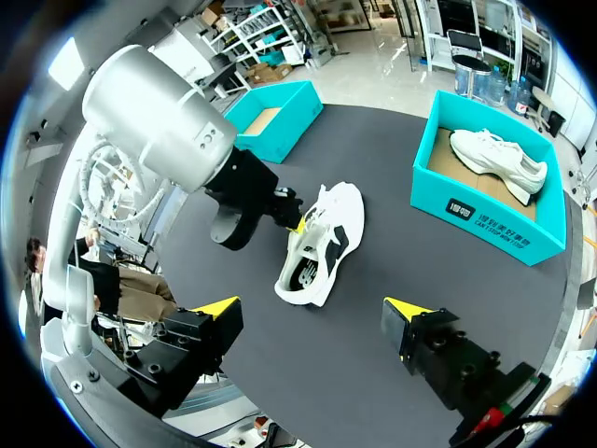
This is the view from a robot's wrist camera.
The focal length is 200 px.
the spot at pixel (x=151, y=262) distance to camera: 1.522 metres
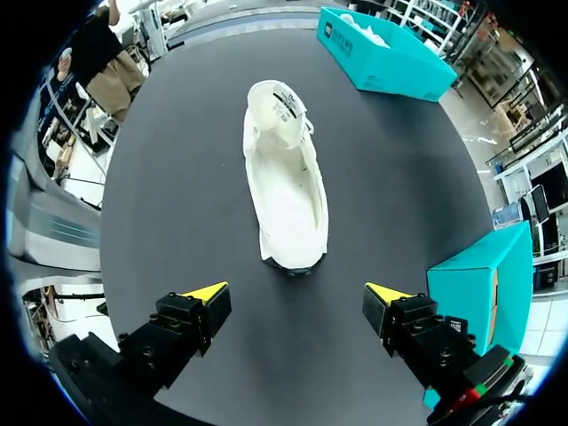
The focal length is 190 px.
the spot at pixel (x=168, y=166) distance to camera: 0.284 metres
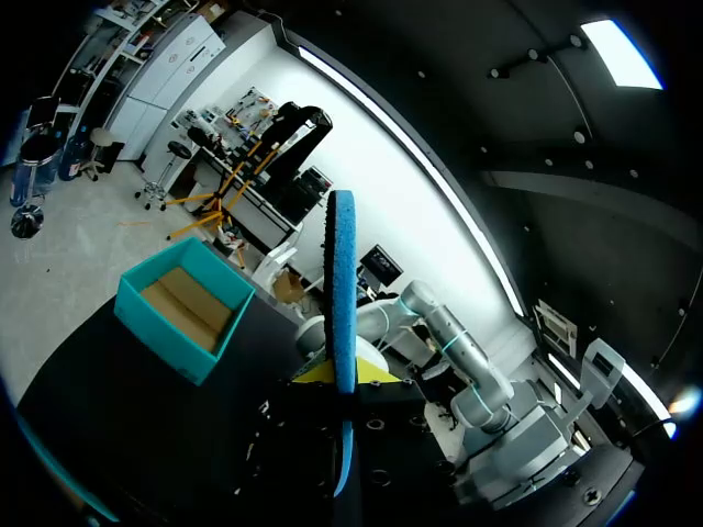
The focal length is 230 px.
the spot at pixel (x=181, y=129) distance to camera: 1.824 metres
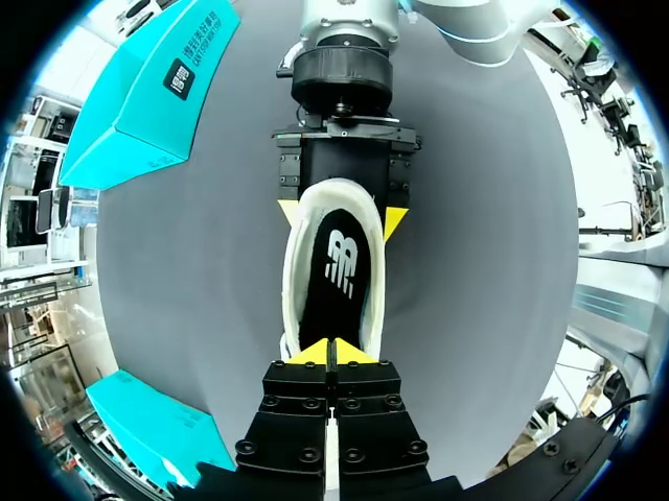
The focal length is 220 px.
the spot at pixel (x=365, y=291) distance to camera: 0.199 metres
